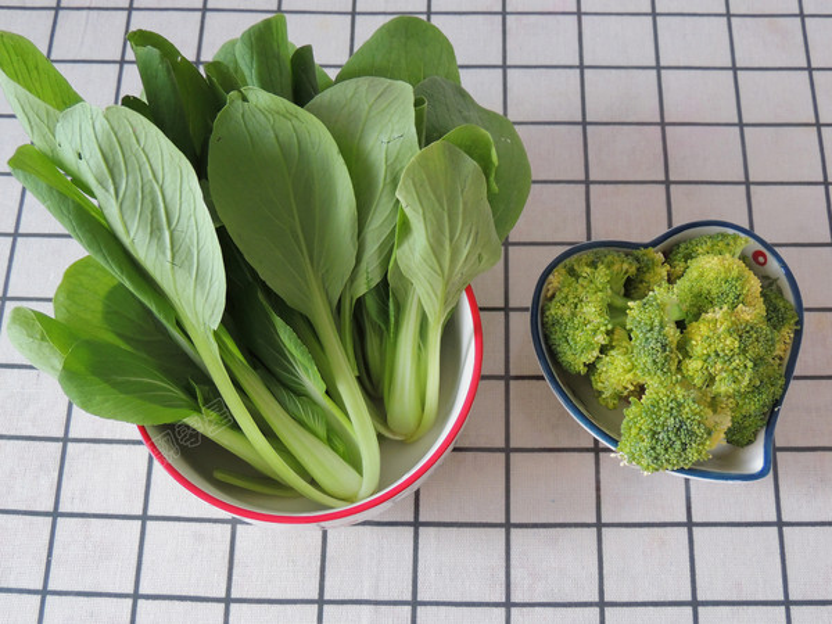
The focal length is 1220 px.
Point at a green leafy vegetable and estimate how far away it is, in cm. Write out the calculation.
Position in the image: (294, 223)
Endpoints: (247, 88), (377, 481)
Apparent span = √((377 − 247)² + (481 − 88)²) = 414 px
Actual span ≈ 17.5 cm
Depth = focal length × actual span ÷ apparent span = 1220 × 17.5 ÷ 414 = 51.6 cm
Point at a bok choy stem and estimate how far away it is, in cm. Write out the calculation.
Position in the image: (348, 390)
Endpoints: (312, 282), (376, 487)
Apparent span = √((376 − 312)² + (487 − 282)²) = 215 px
Actual span ≈ 9.8 cm
Depth = focal length × actual span ÷ apparent span = 1220 × 9.8 ÷ 215 = 55.6 cm
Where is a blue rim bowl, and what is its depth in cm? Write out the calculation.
Position in the image: (612, 418)
Endpoints: (531, 332), (789, 376)
Apparent span = √((789 − 531)² + (376 − 332)²) = 262 px
Actual span ≈ 12.8 cm
Depth = focal length × actual span ÷ apparent span = 1220 × 12.8 ÷ 262 = 59.6 cm
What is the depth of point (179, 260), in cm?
50.0
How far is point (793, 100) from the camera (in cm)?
69.2
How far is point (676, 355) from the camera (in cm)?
57.3
